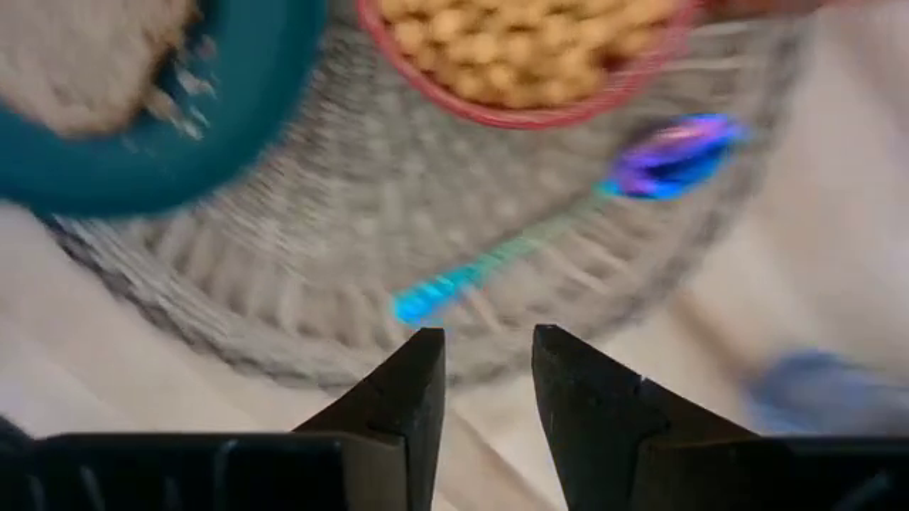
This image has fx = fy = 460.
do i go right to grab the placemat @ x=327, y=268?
no
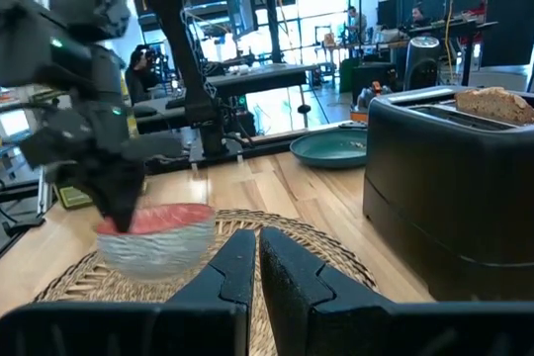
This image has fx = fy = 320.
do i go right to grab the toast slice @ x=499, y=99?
yes
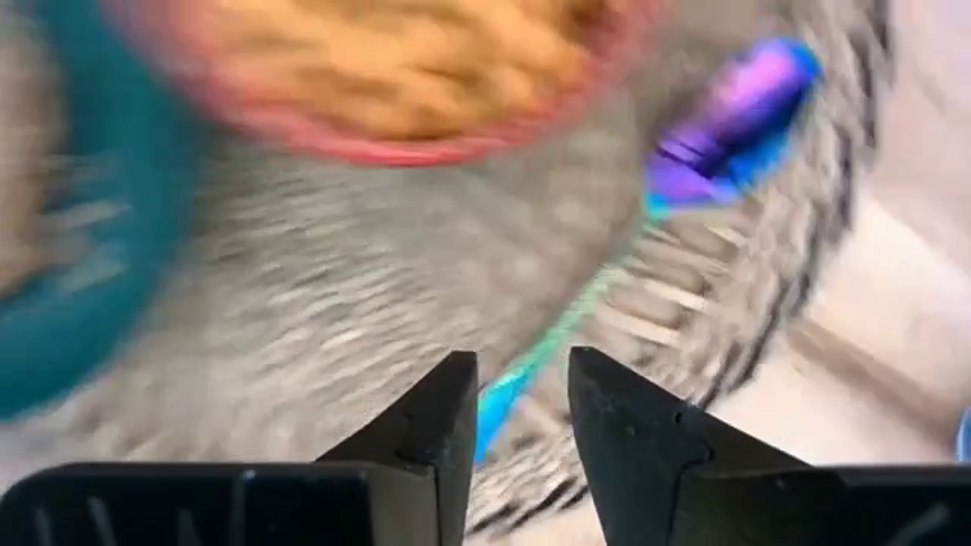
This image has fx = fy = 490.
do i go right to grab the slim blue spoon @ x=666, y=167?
yes
